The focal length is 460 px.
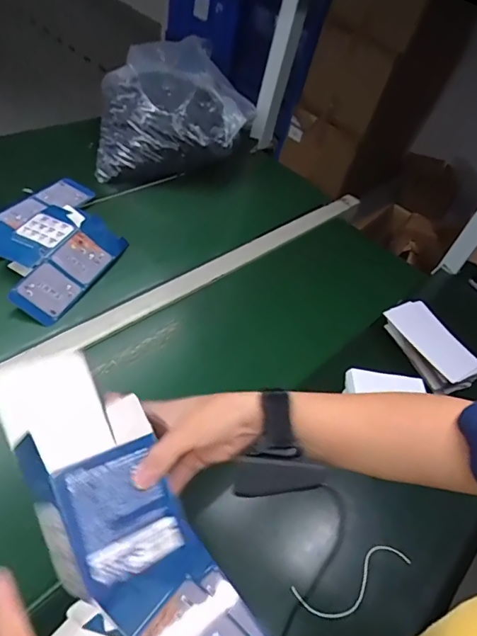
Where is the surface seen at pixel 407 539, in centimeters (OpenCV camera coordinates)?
(20.7, 27.1, 56.2)

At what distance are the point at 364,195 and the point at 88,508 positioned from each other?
231.4 cm

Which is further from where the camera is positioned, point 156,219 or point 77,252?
point 156,219

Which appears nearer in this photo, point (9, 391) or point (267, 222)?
point (9, 391)

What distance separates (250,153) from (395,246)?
17.89 inches

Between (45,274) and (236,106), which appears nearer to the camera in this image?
(45,274)

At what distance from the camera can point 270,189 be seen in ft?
3.501

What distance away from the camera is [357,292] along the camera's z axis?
88.5 cm

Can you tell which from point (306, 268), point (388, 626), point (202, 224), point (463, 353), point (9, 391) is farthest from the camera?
point (202, 224)

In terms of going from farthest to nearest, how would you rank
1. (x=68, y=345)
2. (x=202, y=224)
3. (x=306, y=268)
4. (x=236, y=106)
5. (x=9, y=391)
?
1. (x=202, y=224)
2. (x=236, y=106)
3. (x=306, y=268)
4. (x=68, y=345)
5. (x=9, y=391)

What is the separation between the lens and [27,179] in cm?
83.8

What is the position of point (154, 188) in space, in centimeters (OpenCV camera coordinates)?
(-18.2, -28.0, 99.4)

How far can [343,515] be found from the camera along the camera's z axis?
1.941 feet

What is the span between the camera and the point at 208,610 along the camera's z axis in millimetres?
599

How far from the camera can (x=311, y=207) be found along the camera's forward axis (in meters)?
1.111

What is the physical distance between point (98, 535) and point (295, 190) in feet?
2.959

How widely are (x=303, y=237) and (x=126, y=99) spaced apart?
1.520 feet

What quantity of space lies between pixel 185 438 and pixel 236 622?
0.230 meters

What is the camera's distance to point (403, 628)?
53.6 centimetres

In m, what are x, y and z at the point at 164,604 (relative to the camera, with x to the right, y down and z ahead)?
(-0.073, 0.284, 0.454)

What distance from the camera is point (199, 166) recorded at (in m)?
0.966

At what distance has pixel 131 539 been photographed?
33.6 centimetres

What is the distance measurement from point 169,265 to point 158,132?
0.333m
